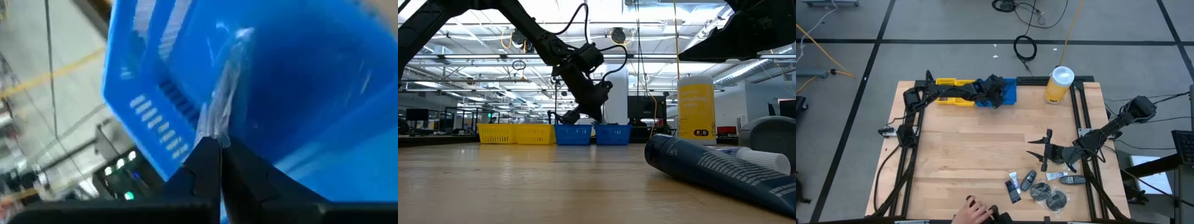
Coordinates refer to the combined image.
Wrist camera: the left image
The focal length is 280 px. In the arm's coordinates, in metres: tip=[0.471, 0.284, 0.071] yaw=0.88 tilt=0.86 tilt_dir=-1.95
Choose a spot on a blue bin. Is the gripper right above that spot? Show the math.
Blue bin: pixel (316, 65)
Where the gripper would land: (296, 87)
Offset right in the picture ≈ 0.007 m
Offset up in the picture ≈ 0.015 m
Picture right, in the arm's axes = (cos(yaw), sin(yaw)) = (cos(0.88), sin(0.88)) = (0.637, 0.771)
Picture up, in the arm's axes = (-sin(yaw), cos(yaw)) = (-0.771, 0.637)
Move = offset right × picture right + offset up × picture up = 0.007 × (0.637, 0.771) + 0.015 × (-0.771, 0.637) = (-0.007, 0.015) m
Goal = tip + move = (0.471, 0.284) + (-0.007, 0.015) = (0.464, 0.299) m
Distance to move = √((-0.007)² + 0.015²) = 0.017 m
Lined up (within 0.02 m)? 0.017 < 0.02, so yes
